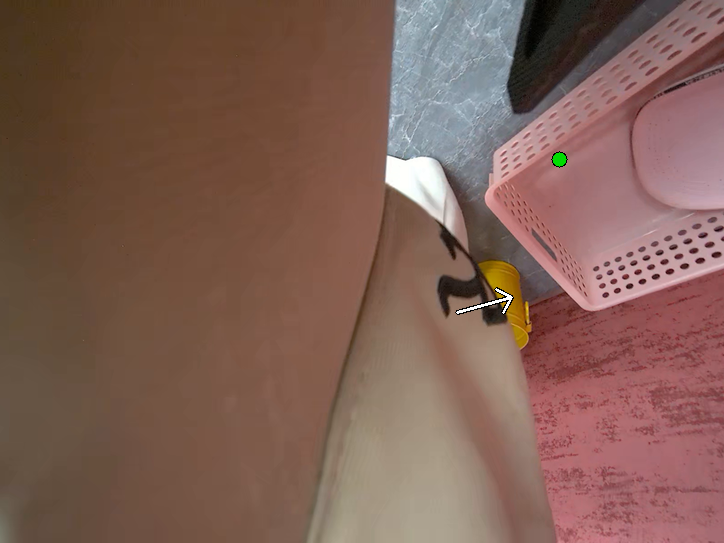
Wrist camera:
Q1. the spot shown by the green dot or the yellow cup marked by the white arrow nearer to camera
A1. The spot shown by the green dot.

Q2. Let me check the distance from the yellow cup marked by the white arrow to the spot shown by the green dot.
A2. 0.193 m.

